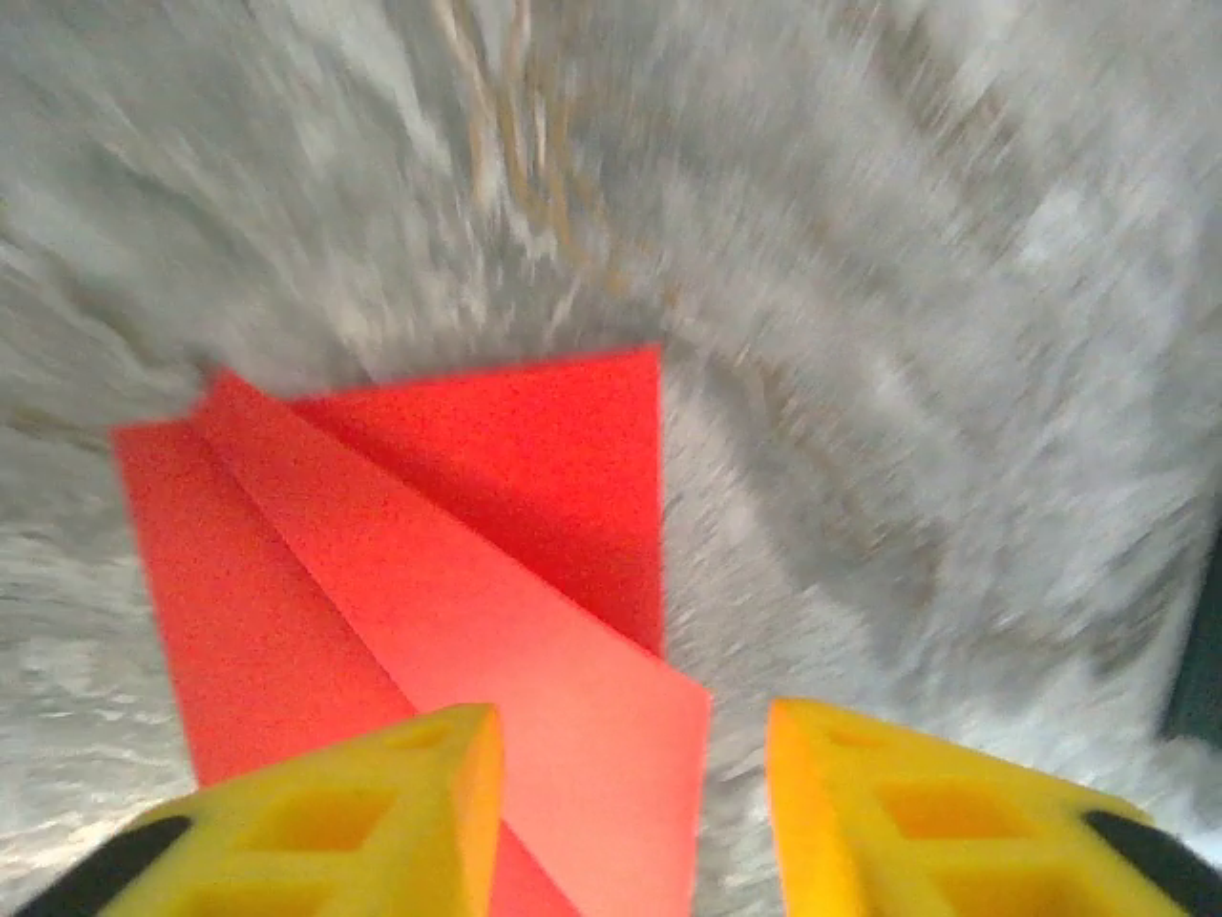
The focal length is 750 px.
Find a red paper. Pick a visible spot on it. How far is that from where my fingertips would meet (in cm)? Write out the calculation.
Where the fingertips would meet: pixel (630, 741), depth ≈ 9.3 cm
Red paper: pixel (604, 726), depth ≈ 15.2 cm
Ahead = object depth − fingertip depth = 15.2 − 9.3 = 5.9 cm
Right of the fingertips ≈ -0.5 cm
Down from the fingertips ≈ 1.9 cm
Straight-line distance = √(ahead² + right² + down²) = √(5.9² + (-0.5)² + 1.9²) = 6.2 cm
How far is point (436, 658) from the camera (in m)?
0.14
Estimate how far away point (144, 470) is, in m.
0.11
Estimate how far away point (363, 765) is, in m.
0.07
